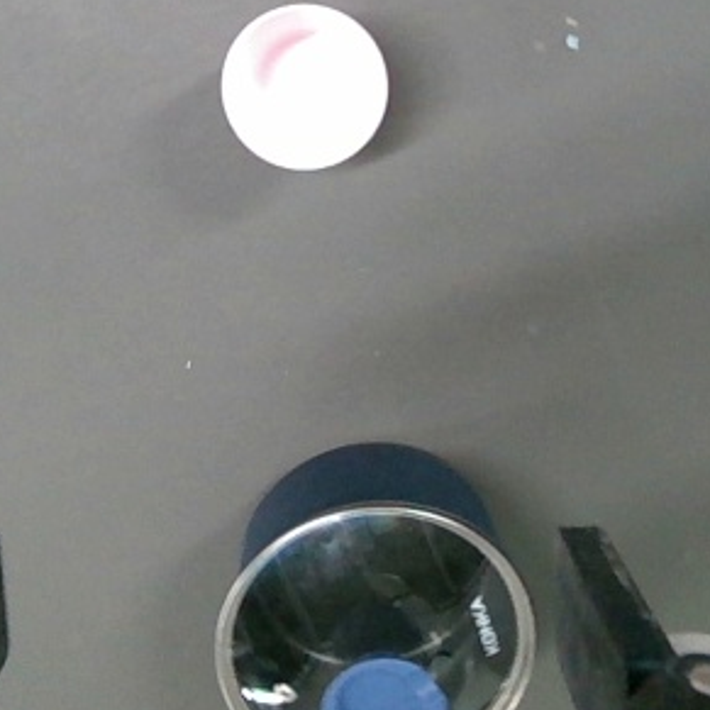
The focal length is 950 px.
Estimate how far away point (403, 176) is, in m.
0.534
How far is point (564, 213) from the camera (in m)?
0.542
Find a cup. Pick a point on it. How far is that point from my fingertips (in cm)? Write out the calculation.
Where the fingertips would meet: at (282, 592), depth: about 16.4 cm
Cup: at (303, 86), depth: about 49.3 cm
Ahead = object depth - fingertip depth = 49.3 - 16.4 = 32.9 cm
Right of the fingertips: about -1.0 cm
Down from the fingertips: about -13.9 cm
Distance = sqrt(ahead^2 + right^2 + down^2) = sqrt(32.9^2 + (-1.0)^2 + (-13.9)^2) = 35.7 cm
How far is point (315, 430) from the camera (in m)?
0.566
